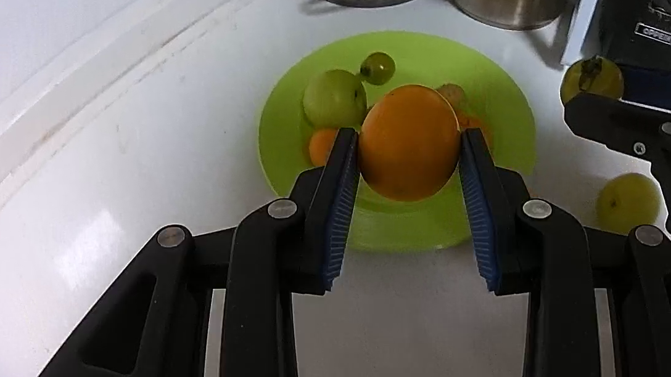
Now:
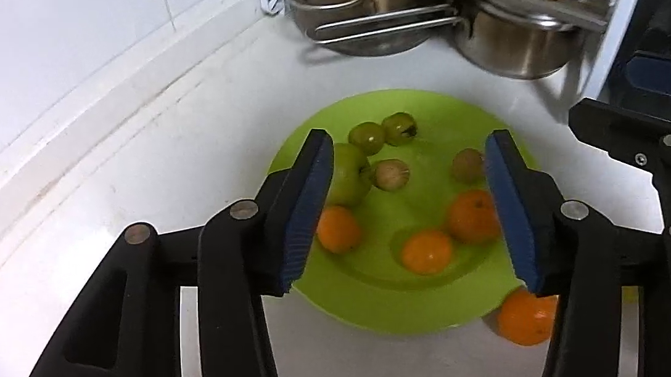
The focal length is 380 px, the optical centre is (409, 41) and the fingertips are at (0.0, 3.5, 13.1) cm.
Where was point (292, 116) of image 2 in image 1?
[293, 58]
